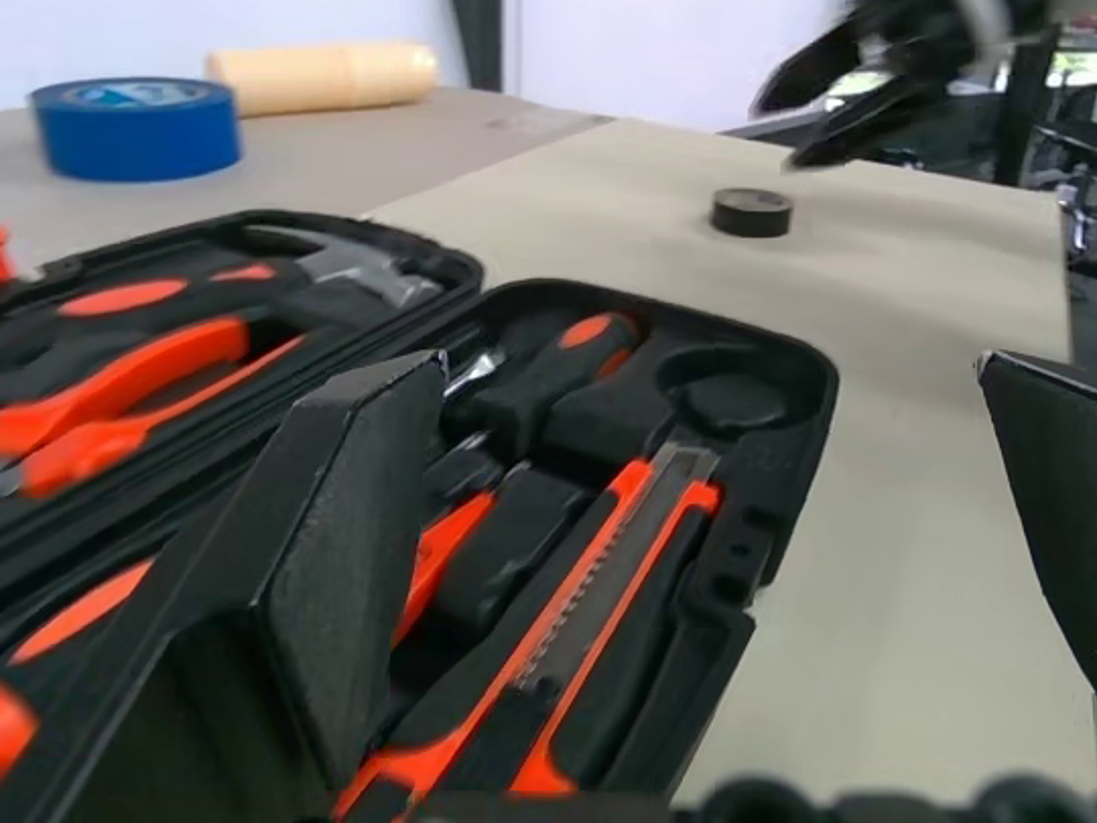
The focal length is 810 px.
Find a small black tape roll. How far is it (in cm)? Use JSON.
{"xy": [742, 212], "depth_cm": 47.4}
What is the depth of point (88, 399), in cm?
21.9
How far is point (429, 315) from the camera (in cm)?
28.7
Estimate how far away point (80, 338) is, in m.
0.251
